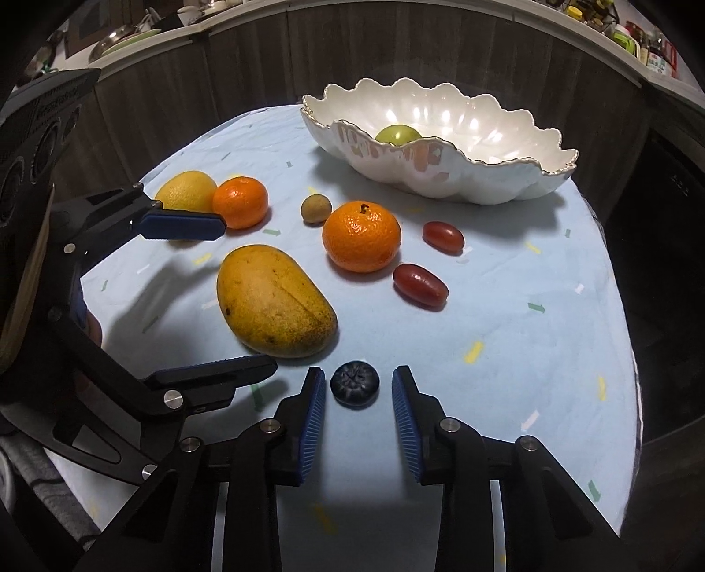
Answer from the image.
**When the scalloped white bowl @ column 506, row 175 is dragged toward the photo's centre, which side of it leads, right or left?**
left

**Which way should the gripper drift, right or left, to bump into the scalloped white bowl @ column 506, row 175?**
right

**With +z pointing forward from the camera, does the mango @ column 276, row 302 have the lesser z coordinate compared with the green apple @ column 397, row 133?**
yes

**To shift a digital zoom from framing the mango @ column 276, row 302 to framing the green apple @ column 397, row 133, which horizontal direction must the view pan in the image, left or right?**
right

